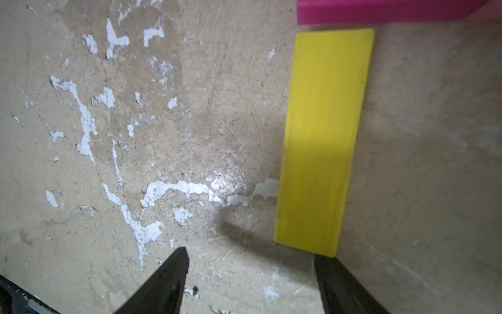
(1) Would you mind estimating how wide the long yellow block at column 332, row 56 is?
Solution: 0.028 m
(2) For this image, determine the depth of the long yellow block at column 332, row 56.
Solution: 0.069 m
